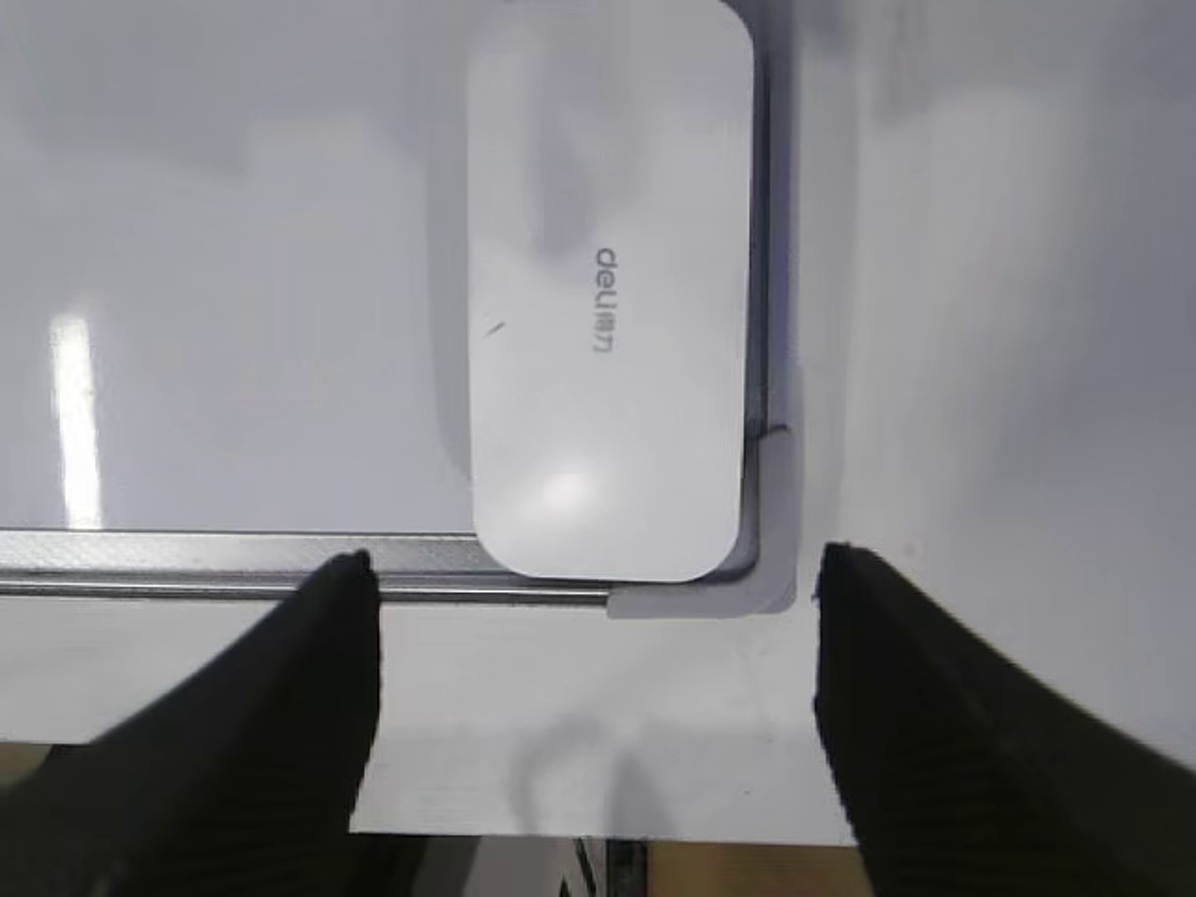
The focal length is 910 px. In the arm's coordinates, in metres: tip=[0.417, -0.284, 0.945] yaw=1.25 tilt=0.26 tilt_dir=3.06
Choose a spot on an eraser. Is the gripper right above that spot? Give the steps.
Eraser: pixel (610, 299)
Spot straight below the gripper: (611, 463)
Gap right in the picture ≈ 0.000 m
Gap up in the picture ≈ 0.036 m
Picture right, in the arm's axes = (cos(yaw), sin(yaw)) = (cos(1.25), sin(1.25)) = (0.315, 0.949)
Picture up, in the arm's axes = (-sin(yaw), cos(yaw)) = (-0.949, 0.315)
Move = gap right × picture right + gap up × picture up = 0.000 × (0.315, 0.949) + 0.036 × (-0.949, 0.315) = (-0.034, 0.011) m
Goal = tip + move = (0.417, -0.284) + (-0.034, 0.011) = (0.383, -0.273) m
Length of the move = √((-0.034)² + 0.011²) = 0.036 m
Lined up (within 0.02 m)? 0.036 ≥ 0.02, so no
